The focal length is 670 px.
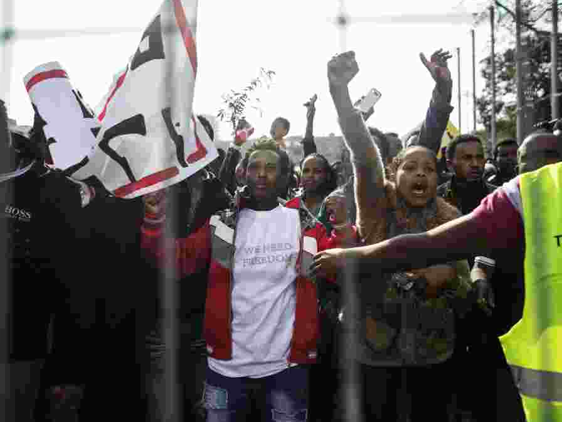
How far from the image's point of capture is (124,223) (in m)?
2.95

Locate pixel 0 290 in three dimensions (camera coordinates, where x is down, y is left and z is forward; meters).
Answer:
(0.26, 0.93, 2.23)

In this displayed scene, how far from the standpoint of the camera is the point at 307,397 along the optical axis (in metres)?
2.85

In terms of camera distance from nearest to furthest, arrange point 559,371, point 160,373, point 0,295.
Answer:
point 559,371
point 0,295
point 160,373

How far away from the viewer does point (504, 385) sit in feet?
10.7

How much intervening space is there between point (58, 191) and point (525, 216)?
168cm

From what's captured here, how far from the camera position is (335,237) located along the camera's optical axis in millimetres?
2963

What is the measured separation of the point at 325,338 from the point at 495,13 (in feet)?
8.81

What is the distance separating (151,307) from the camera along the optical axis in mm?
3085

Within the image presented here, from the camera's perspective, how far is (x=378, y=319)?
262cm

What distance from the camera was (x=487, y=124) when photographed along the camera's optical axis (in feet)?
114

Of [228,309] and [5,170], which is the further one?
[228,309]

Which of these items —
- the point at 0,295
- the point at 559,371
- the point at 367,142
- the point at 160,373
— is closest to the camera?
the point at 559,371

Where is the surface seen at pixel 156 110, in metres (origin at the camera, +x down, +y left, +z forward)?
(-0.42, 0.52, 2.79)

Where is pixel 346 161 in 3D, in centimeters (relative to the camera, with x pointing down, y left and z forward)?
(-24, -32, 327)

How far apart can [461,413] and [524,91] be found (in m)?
1.51

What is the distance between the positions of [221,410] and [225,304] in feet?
1.42

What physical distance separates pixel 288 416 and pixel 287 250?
0.69 m

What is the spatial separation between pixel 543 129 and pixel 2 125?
2815 mm

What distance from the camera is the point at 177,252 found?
2.94 m

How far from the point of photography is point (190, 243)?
2983 millimetres

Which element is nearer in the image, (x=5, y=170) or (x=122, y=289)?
(x=5, y=170)
